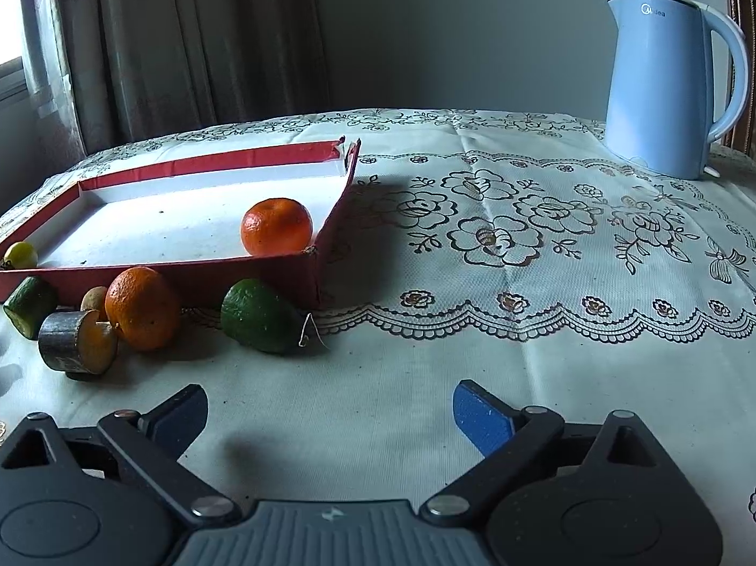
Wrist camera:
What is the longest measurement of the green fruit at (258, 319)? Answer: 4 centimeters
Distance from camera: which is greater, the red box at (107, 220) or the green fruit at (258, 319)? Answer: the red box
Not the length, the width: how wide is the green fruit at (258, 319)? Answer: 3 centimeters
